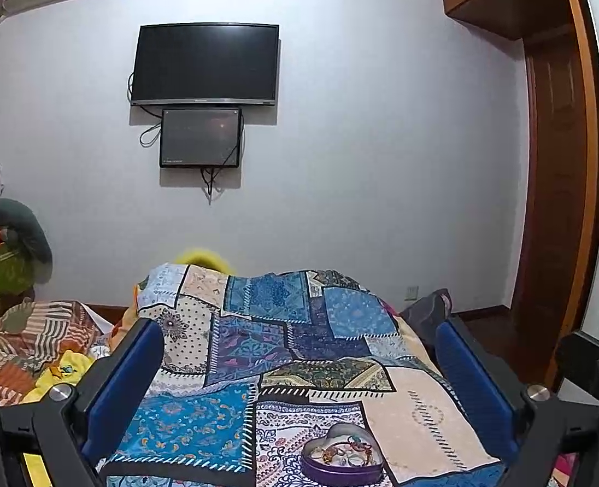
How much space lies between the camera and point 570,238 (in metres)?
1.488

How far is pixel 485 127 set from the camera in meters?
1.821

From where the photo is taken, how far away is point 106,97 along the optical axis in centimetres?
141.5

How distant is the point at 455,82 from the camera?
1.727 m

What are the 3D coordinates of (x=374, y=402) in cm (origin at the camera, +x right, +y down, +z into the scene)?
(12.3, 26.3, 50.3)

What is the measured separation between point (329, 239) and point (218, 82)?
3.241ft

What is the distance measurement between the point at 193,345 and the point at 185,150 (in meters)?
1.041

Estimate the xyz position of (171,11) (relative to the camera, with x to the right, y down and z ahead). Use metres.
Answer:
(-0.687, -1.224, 1.375)

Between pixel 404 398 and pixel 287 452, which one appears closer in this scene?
pixel 287 452

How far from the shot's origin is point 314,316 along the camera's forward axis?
0.965 meters

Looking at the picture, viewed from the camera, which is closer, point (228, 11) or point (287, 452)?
point (287, 452)

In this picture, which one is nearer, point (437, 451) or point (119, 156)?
point (437, 451)

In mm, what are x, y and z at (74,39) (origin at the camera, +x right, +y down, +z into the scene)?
(-1261, -1115, 1296)

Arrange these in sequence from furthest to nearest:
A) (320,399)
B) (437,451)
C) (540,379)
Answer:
(540,379) > (320,399) > (437,451)

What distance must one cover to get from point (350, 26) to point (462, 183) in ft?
3.748

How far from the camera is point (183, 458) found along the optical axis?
33.8cm

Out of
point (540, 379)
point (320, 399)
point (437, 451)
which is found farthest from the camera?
point (540, 379)

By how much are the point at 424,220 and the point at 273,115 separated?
1037mm

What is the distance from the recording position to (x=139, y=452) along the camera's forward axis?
0.342 metres

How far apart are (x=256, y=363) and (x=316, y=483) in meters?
0.361

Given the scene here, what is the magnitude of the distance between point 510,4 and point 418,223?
1.472 metres

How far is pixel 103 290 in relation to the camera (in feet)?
5.291

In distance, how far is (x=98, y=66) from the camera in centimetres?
136.8
